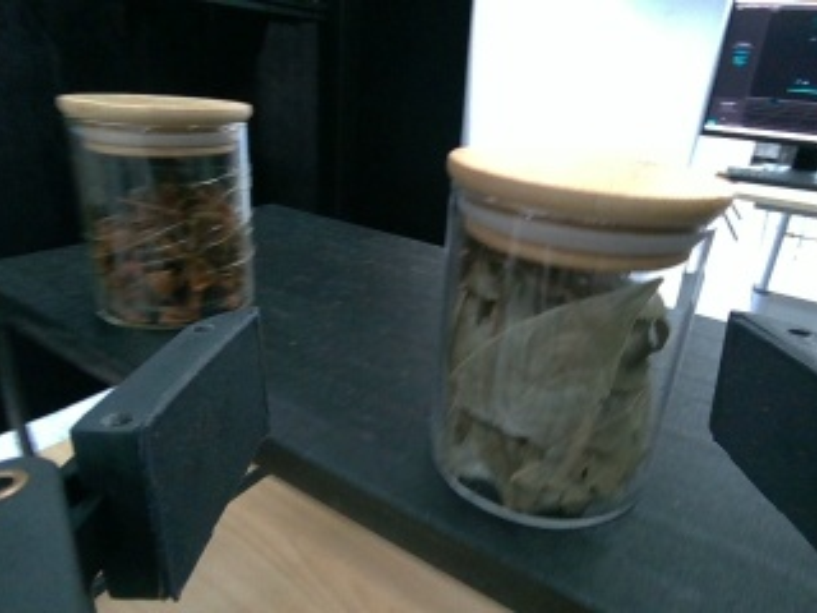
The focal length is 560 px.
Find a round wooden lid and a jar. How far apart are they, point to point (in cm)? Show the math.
Round wooden lid: at (583, 187), depth ≈ 11.2 cm
Jar: at (157, 146), depth ≈ 20.0 cm
Difference across the image ≈ 13.6 cm
Depth difference = 20.0 - 11.2 = 8.8 cm
Straight-line distance = √(difference across the image² + depth difference²) = √(13.6² + 8.8²) = 16.2 cm
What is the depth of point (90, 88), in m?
1.065
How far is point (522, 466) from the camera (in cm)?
13.7
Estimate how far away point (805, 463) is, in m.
0.076
